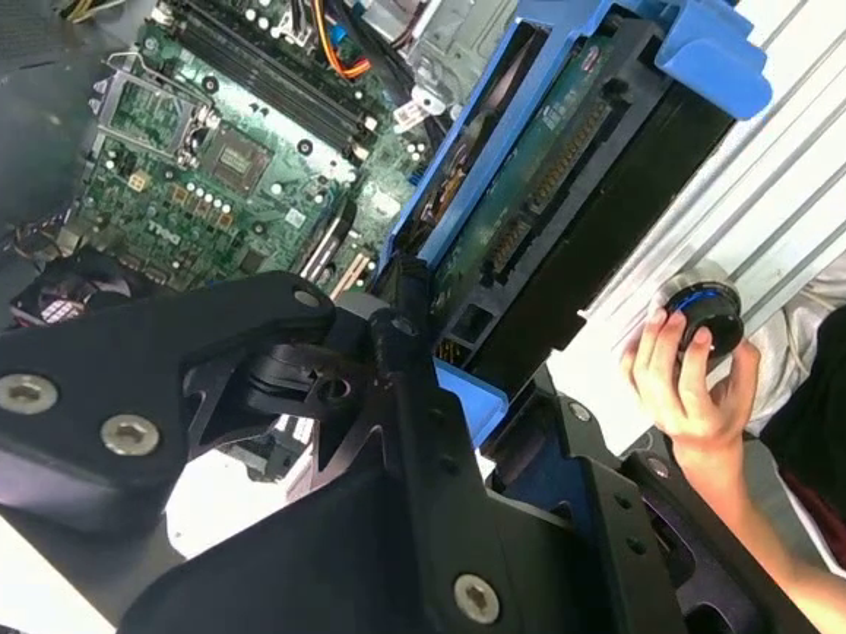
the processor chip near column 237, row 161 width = 1.6in
